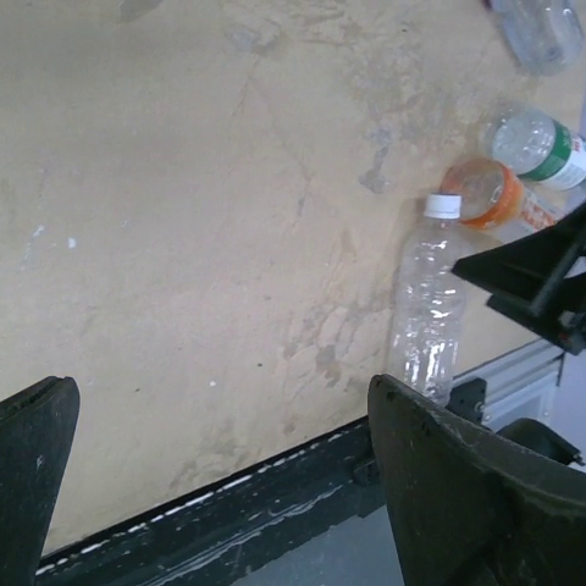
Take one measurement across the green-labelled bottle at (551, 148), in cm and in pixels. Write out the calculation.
Physical span ~ 6.0 cm
Edge pixels: (531, 179), (567, 125)
Apparent span = sqrt((567 - 531)**2 + (179 - 125)**2) = 65 px
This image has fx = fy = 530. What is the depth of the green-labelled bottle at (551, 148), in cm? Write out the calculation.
Distance from the camera = focal length * physical span / apparent span = 530 * 6.0 / 65 = 48.9 cm
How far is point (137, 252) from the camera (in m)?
0.366
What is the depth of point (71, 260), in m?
0.342
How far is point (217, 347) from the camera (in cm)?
42.7
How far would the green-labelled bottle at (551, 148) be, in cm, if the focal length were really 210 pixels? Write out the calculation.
Distance from the camera = focal length * physical span / apparent span = 210 * 6.0 / 65 = 19.4 cm
